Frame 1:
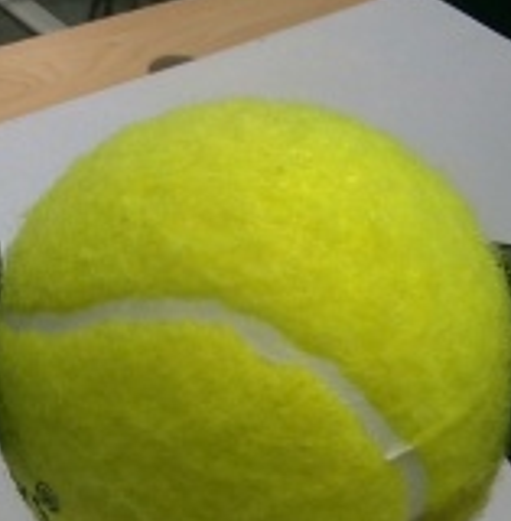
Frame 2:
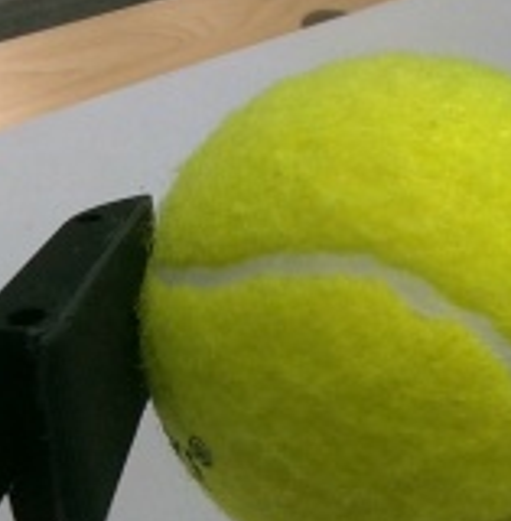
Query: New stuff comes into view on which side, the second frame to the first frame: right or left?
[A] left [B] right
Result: B
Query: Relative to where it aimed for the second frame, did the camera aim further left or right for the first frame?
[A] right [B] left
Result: A
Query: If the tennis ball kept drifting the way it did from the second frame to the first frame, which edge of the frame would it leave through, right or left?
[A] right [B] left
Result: B
